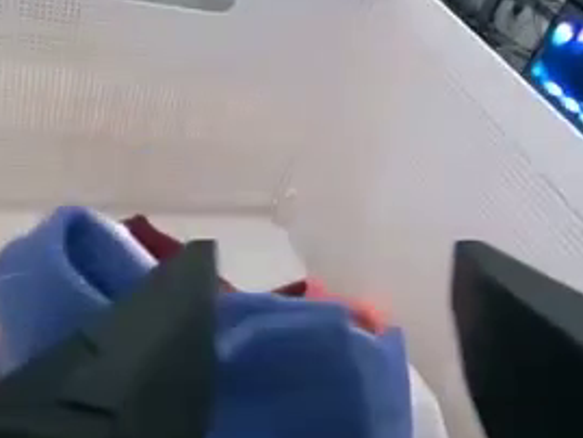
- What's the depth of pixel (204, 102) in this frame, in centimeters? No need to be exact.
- That's 45 centimeters.
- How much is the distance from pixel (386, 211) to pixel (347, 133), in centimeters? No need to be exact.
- Straight line: 7 centimeters.
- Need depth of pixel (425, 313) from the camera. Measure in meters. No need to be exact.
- About 0.41 meters from the camera.
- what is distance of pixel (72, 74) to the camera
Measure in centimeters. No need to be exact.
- It's roughly 41 centimeters from the lens.
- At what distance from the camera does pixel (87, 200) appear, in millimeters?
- The depth is 473 millimeters.
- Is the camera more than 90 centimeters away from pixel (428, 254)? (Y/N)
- N
